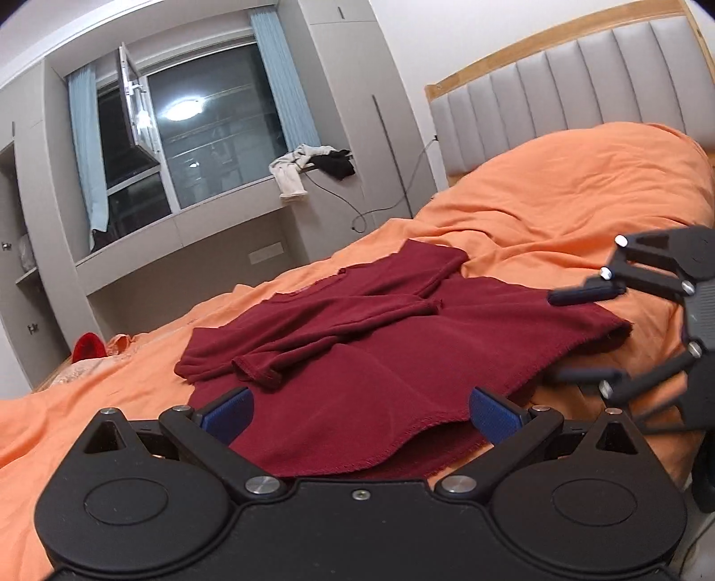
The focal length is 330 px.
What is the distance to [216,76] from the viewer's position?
2.111 m

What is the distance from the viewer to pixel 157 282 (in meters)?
2.094

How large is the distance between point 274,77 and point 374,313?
2493 mm

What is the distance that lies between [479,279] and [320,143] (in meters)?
2.247

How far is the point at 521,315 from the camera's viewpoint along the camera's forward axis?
26.9cm

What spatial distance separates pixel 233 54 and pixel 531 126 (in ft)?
8.246

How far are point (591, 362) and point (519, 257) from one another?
0.259 metres

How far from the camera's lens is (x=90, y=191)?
161.5cm

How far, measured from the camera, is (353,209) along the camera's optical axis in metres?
2.002

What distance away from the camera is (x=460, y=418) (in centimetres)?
18.5

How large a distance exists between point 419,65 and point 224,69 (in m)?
1.650

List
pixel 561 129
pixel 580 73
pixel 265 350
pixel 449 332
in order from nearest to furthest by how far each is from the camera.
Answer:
pixel 449 332
pixel 265 350
pixel 580 73
pixel 561 129

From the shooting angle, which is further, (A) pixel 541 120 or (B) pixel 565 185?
(A) pixel 541 120

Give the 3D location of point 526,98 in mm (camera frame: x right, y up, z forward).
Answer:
(656, 843, 1028)

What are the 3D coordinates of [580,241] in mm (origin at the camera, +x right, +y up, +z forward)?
(327, 102, 418)

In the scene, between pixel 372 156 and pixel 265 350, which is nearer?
pixel 265 350

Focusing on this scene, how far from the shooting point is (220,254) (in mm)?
2254

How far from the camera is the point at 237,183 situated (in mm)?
2431

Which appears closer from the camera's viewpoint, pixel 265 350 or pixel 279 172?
pixel 265 350

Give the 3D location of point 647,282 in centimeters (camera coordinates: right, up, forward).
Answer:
(18.9, 1.8, 16.1)

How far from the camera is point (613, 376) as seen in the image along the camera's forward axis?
0.532 ft

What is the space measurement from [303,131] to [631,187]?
2.267 meters

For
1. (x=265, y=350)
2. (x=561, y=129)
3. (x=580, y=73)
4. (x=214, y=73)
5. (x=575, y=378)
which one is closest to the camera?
(x=575, y=378)
